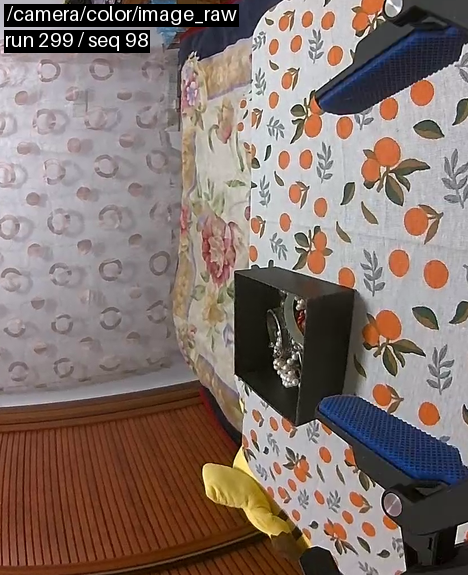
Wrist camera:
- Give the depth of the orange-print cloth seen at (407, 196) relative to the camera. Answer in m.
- About 0.234 m
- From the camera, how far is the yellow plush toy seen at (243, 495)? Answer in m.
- About 0.636 m
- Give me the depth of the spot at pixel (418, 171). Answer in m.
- About 0.219 m
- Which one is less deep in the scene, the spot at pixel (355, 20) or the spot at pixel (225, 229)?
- The spot at pixel (355, 20)
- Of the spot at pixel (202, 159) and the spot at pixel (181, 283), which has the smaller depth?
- The spot at pixel (202, 159)
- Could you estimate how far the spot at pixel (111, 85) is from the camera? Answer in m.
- About 1.740 m
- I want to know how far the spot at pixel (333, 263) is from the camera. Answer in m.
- About 0.320 m
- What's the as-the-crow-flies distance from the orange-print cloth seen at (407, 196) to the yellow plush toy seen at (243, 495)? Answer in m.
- About 0.654 m
